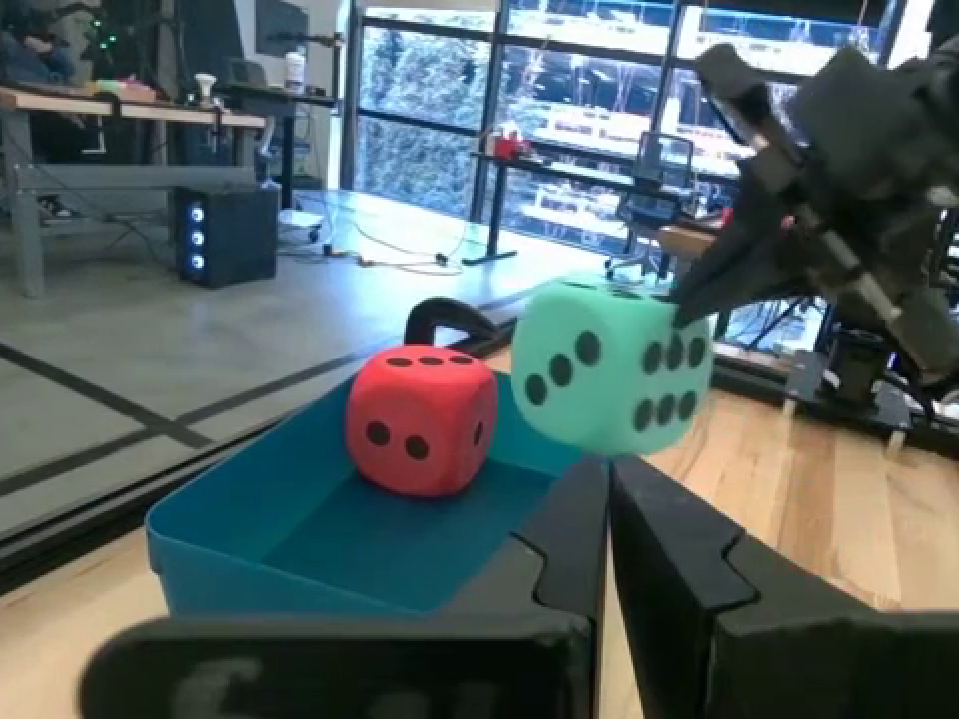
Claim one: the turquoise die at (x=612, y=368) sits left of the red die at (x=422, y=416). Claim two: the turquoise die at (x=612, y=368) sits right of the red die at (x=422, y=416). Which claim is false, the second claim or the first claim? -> The first claim
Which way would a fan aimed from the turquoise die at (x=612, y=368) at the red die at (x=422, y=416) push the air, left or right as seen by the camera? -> Left
